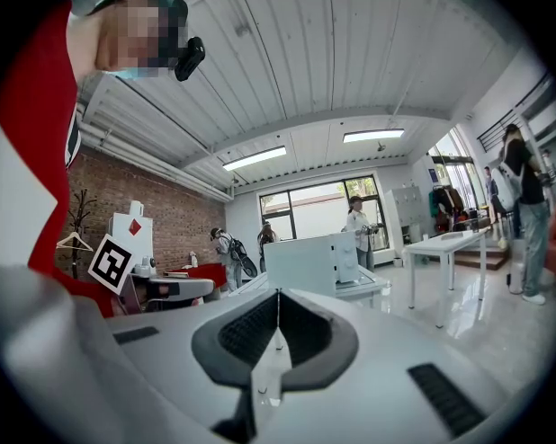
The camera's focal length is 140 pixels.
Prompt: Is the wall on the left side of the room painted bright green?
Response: No, it's brick.

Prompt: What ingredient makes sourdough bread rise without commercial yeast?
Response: A sourdough starter.

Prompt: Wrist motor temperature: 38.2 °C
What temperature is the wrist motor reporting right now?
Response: The wrist motor is reporting 38.2 °C.

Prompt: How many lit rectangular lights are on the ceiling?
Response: There are two lit lights on the ceiling.

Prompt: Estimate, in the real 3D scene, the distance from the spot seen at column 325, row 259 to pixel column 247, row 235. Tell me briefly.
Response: 12 ft

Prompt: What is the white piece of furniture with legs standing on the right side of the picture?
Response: A white table.

